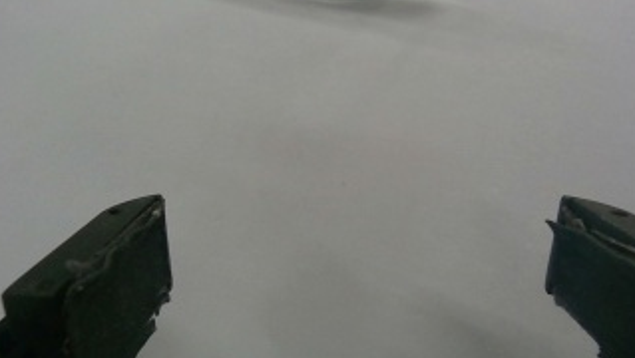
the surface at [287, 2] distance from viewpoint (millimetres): 235
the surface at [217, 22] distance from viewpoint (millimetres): 226
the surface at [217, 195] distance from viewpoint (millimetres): 154
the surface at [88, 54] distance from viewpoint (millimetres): 213
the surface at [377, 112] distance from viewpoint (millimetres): 177
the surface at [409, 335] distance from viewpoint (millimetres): 119
